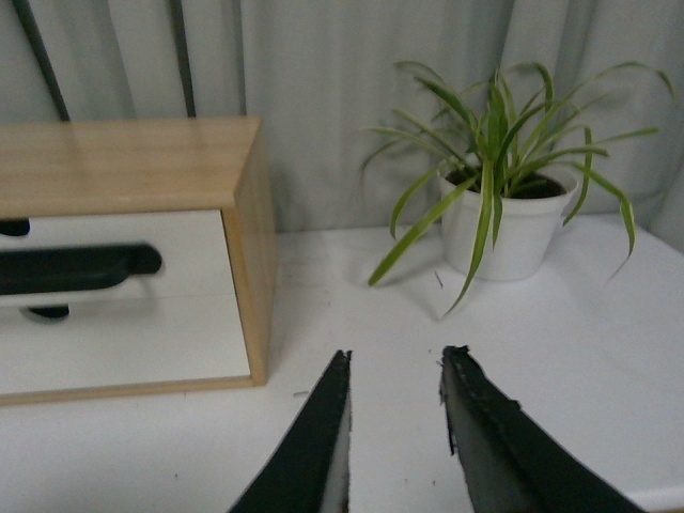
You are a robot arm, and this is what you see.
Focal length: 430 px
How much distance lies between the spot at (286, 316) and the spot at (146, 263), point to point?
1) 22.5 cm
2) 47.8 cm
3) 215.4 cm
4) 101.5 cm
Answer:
1
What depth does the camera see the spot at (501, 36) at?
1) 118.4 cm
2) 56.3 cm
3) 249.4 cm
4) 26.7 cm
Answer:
2
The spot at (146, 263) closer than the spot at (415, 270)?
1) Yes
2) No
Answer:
1
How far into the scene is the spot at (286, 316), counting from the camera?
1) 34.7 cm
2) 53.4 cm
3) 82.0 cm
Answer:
2
